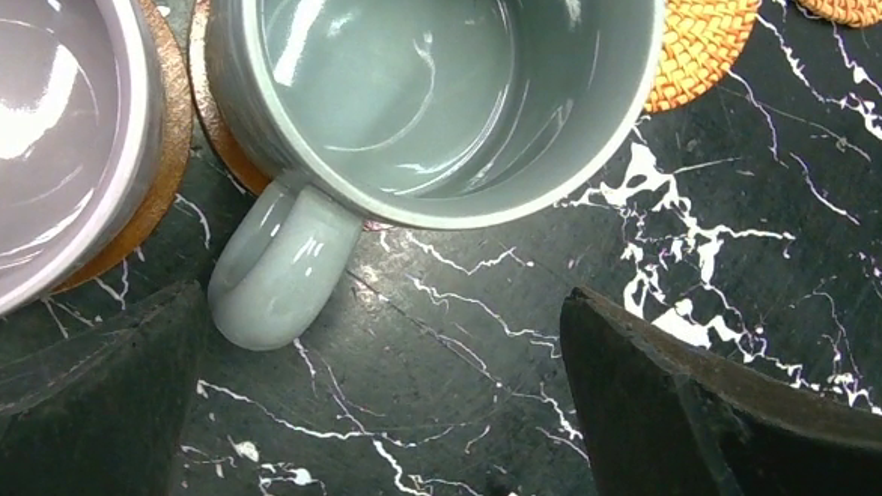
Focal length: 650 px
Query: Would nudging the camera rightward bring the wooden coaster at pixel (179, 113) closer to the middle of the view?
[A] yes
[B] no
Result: [B]
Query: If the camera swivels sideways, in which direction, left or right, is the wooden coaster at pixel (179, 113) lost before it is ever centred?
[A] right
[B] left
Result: [A]
